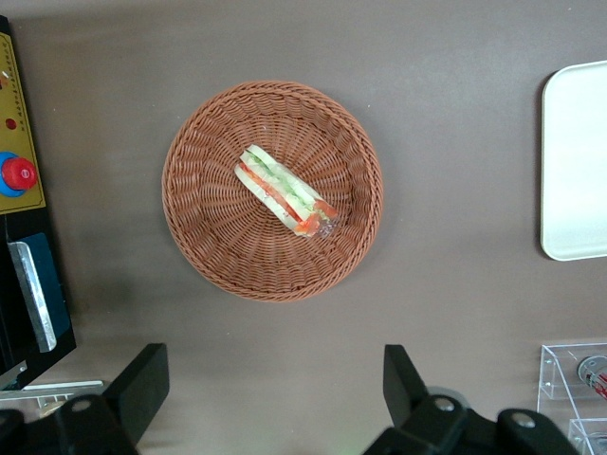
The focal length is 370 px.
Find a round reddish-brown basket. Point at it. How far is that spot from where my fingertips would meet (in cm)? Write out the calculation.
Where the fingertips would meet: pixel (278, 350), depth ~ 16.3 cm
Round reddish-brown basket: pixel (210, 217), depth ~ 53.9 cm
Forward = object depth - fingertip depth = 53.9 - 16.3 = 37.6 cm
Right of the fingertips ~ -12.8 cm
Down from the fingertips ~ -7.4 cm
Distance = sqrt(forward**2 + right**2 + down**2) = sqrt(37.6**2 + (-12.8)**2 + (-7.4)**2) = 40.4 cm
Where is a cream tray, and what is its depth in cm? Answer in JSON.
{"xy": [579, 161], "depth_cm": 50.1}
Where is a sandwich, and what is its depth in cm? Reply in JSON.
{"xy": [283, 191], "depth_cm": 43.6}
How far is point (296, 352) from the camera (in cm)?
60.1
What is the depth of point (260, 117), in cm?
50.4
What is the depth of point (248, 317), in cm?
59.0
